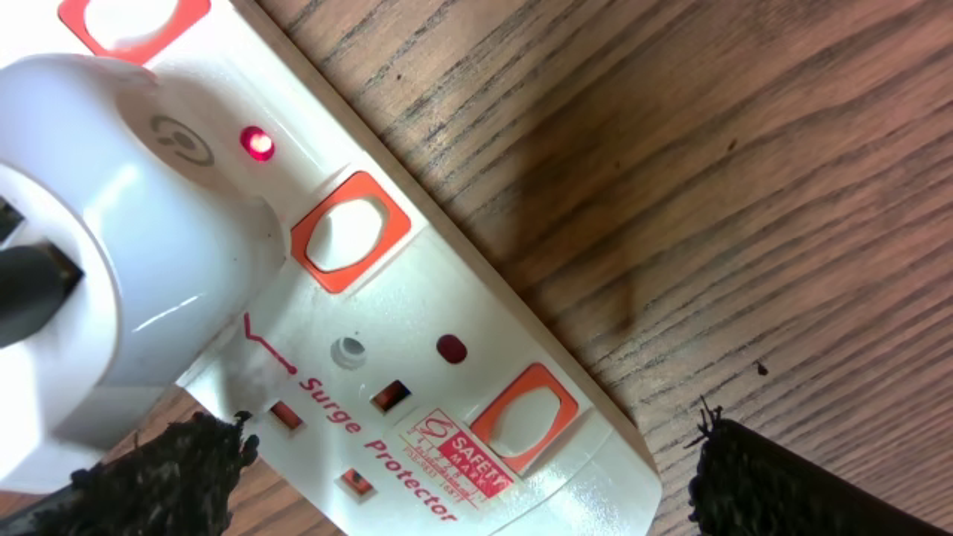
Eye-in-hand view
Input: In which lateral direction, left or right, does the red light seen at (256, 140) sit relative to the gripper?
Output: left
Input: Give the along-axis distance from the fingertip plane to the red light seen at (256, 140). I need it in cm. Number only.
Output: 1.9
